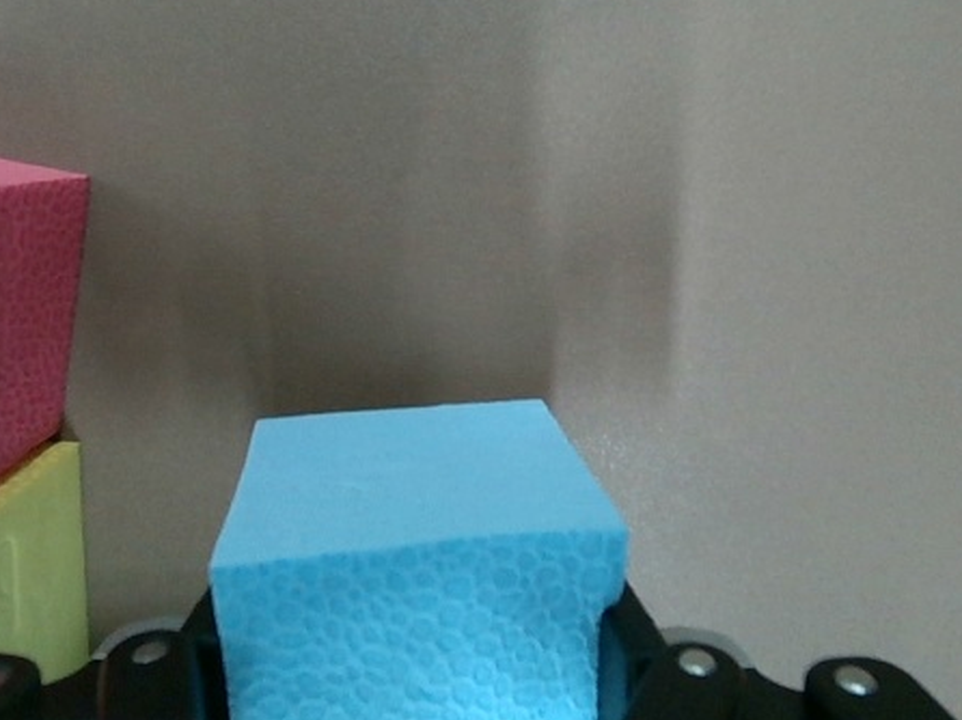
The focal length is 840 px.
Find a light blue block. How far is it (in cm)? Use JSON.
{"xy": [417, 568], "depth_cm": 11.8}
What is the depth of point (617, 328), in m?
0.19
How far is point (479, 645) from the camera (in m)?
0.12
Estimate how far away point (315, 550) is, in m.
0.12
